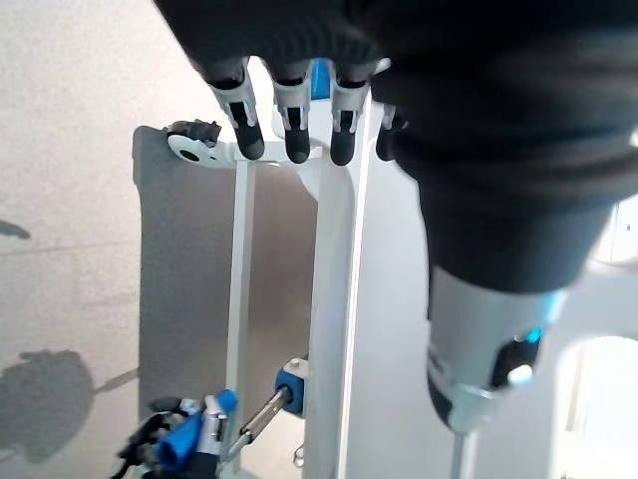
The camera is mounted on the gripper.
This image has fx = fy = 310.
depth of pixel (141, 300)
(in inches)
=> 25.1in
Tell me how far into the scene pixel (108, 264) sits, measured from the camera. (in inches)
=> 22.7in
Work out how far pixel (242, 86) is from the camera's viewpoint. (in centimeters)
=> 12.8cm
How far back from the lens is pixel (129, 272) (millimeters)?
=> 610mm
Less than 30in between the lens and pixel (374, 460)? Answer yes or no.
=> yes
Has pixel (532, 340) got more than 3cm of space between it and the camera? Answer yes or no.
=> yes
